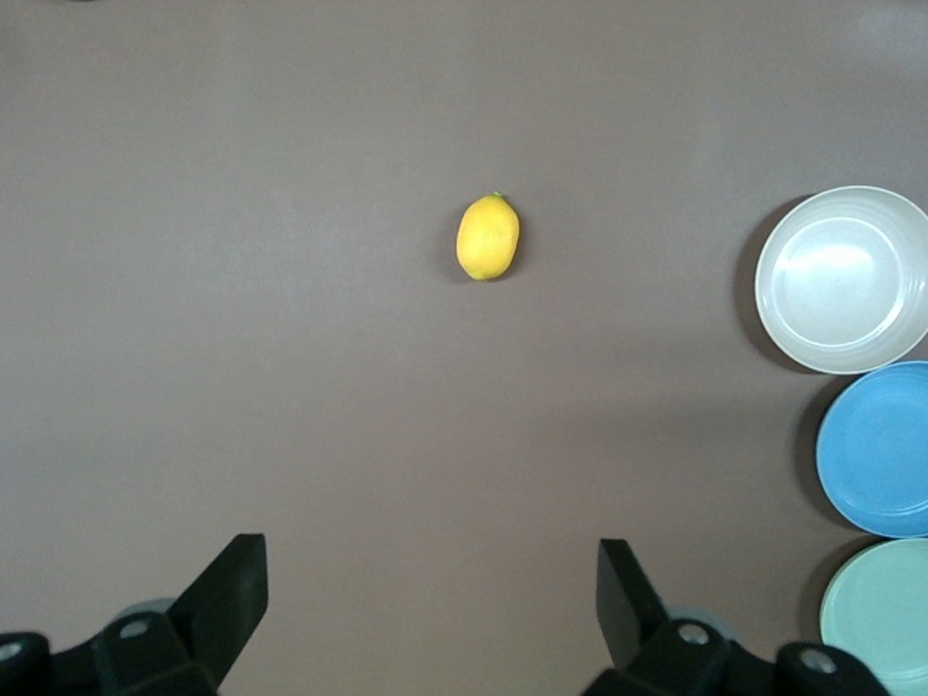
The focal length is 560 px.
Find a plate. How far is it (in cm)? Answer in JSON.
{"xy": [843, 264], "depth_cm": 59.8}
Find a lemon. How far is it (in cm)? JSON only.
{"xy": [487, 232], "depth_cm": 56.2}
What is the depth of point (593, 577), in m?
0.66
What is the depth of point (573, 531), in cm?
65.0
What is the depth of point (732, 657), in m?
0.10
